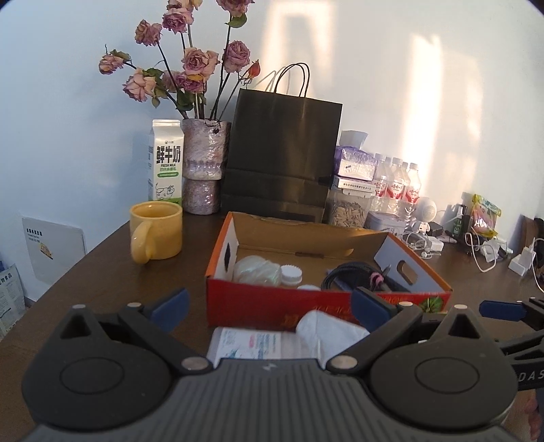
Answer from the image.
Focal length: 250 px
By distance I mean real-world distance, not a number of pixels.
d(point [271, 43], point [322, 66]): 158 mm
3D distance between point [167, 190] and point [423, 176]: 768 mm
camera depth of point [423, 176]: 716 mm
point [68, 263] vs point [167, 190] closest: Point [167, 190]
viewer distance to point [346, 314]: 273 mm
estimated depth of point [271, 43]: 578 mm
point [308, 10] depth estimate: 534 mm
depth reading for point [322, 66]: 603 mm
